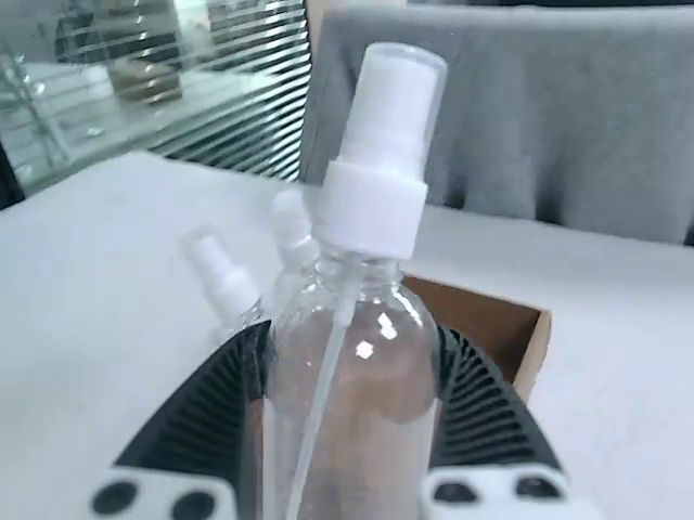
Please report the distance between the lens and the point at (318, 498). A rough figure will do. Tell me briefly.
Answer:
The depth at the point at (318, 498) is 12cm.
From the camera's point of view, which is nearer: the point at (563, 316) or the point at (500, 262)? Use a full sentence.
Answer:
Out of the point at (563, 316) and the point at (500, 262), closest to the camera is the point at (563, 316).
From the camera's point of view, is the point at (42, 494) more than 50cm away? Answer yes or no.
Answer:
No.
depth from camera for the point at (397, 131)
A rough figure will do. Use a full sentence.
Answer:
Relative to the camera, the point at (397, 131) sits at a depth of 10cm.
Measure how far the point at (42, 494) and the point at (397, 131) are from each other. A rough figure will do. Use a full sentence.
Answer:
The estimated distance from the point at (397, 131) to the point at (42, 494) is 32cm.
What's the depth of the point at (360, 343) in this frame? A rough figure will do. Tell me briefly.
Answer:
The point at (360, 343) sits 11cm from the camera.
